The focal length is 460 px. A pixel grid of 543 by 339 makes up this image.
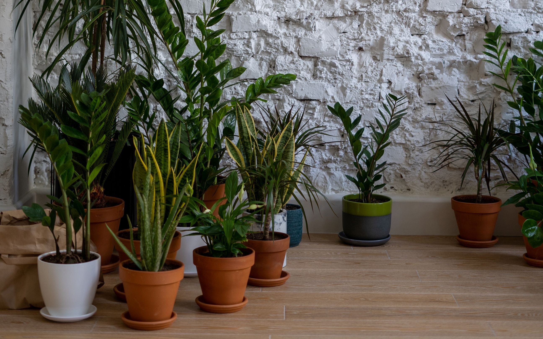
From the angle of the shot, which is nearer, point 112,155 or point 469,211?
point 112,155

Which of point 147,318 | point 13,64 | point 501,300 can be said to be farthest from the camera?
point 13,64

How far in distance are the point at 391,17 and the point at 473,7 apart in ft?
1.70

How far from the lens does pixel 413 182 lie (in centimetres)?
307

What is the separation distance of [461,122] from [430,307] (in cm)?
153

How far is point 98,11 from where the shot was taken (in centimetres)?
252

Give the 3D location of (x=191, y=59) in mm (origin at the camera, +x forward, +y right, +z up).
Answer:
(2170, -380, 522)

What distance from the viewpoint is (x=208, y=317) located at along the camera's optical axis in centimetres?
175

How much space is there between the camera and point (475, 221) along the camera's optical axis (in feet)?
8.87

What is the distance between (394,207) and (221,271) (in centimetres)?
164

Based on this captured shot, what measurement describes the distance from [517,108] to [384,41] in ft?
2.97

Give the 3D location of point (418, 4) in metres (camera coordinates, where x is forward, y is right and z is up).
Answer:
(2.94, 0.94, 1.06)

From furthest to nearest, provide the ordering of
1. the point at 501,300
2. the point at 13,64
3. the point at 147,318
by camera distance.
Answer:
1. the point at 13,64
2. the point at 501,300
3. the point at 147,318

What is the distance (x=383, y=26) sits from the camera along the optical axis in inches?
116

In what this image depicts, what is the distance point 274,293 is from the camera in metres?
2.00

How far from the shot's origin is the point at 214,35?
2213 mm

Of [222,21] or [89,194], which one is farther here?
[222,21]

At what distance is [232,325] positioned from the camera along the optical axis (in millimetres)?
1682

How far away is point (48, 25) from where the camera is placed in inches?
86.5

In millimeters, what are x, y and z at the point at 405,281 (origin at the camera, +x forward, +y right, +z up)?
(2170, 637, -530)

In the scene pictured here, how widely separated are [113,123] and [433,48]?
6.69 ft

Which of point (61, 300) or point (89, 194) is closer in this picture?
point (61, 300)

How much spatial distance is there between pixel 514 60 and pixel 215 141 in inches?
76.6
